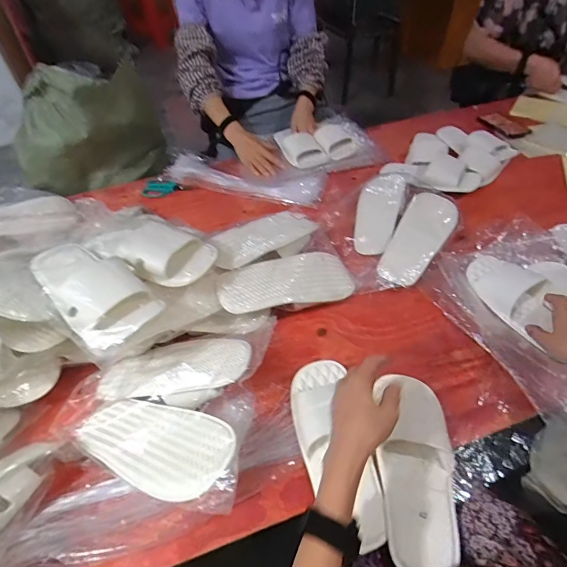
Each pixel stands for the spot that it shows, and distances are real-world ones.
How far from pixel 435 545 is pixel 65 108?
115.0 centimetres

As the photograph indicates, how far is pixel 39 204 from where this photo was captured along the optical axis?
3.008 feet

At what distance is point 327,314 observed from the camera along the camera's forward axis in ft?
2.339

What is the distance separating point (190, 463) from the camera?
1.512 ft

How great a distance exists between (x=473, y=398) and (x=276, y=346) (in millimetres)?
324

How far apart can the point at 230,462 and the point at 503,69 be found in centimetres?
170.5

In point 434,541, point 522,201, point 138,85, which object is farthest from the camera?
point 138,85

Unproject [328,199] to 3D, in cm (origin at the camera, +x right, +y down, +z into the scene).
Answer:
(12.1, -22.5, 101.3)

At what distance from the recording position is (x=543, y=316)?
65.5 centimetres

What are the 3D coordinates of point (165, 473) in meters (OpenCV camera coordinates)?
(-0.143, 0.232, 0.459)

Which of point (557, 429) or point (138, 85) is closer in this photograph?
point (557, 429)

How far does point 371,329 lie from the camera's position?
0.685 meters

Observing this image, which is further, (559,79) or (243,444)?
(559,79)

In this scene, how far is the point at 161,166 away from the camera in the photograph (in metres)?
1.268

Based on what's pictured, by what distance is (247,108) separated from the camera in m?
1.286

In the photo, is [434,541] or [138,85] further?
[138,85]

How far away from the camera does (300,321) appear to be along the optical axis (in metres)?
0.701

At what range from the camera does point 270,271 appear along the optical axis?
68.4 centimetres

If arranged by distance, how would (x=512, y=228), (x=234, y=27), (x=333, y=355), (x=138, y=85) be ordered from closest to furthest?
(x=333, y=355)
(x=512, y=228)
(x=138, y=85)
(x=234, y=27)

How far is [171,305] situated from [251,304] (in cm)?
13.1

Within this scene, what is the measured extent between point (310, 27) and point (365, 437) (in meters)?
1.306

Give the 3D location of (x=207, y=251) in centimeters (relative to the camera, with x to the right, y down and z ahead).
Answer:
(-13.0, -5.4, 64.1)

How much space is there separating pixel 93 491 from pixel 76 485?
1.63 inches
